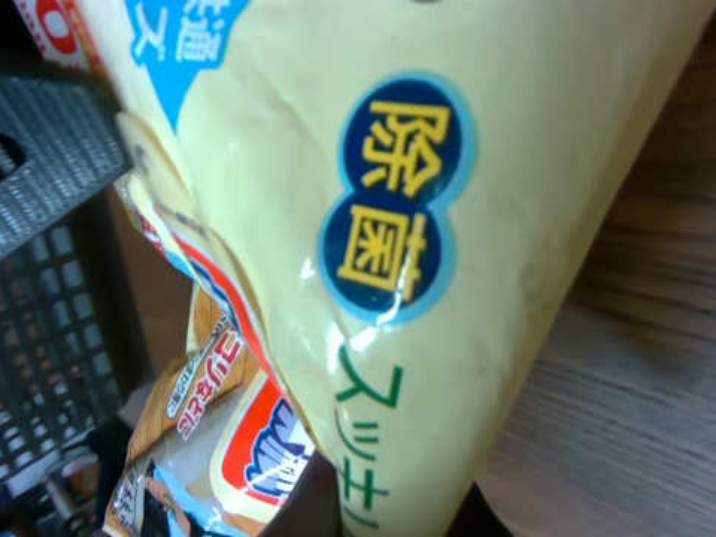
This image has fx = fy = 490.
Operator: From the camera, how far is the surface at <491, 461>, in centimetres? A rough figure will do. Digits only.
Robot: 23
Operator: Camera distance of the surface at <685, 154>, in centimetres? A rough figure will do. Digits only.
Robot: 13
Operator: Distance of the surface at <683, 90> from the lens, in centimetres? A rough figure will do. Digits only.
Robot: 13
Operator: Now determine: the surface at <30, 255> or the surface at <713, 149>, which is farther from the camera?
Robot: surface at <30, 255>
